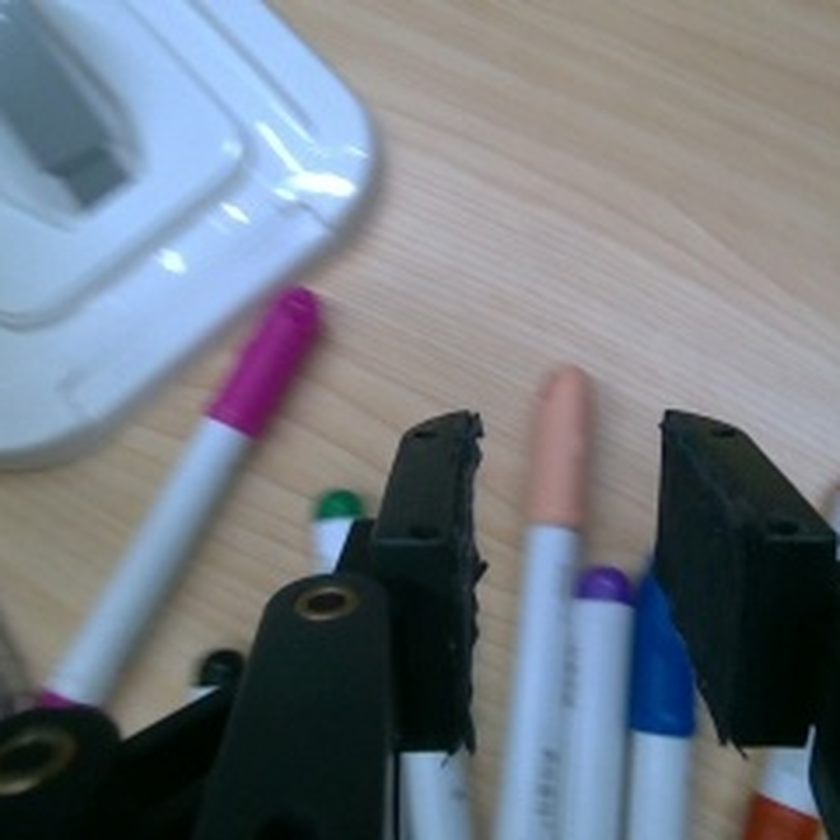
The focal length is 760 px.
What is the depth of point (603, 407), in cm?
22.7
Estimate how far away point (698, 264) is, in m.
0.240
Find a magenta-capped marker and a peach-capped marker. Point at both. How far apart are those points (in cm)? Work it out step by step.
Magenta-capped marker: pixel (243, 407), depth ≈ 21.6 cm
Peach-capped marker: pixel (537, 687), depth ≈ 19.3 cm
Gap in the image plane ≈ 10.9 cm
Depth gap = 21.6 - 19.3 = 2.3 cm
Straight-line distance = √(gap in the image plane² + depth gap²) = √(10.9² + 2.3²) = 11.1 cm
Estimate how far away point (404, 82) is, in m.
0.265
